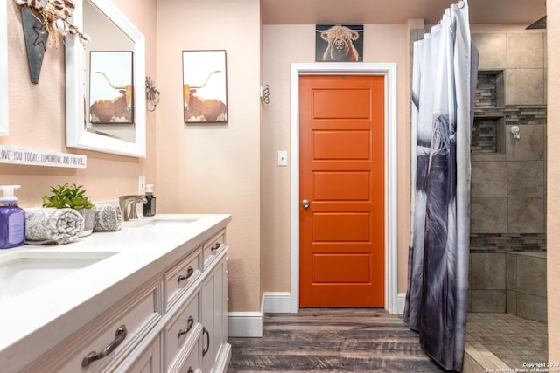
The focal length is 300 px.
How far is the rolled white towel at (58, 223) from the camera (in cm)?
87.7
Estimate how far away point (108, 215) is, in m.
1.134
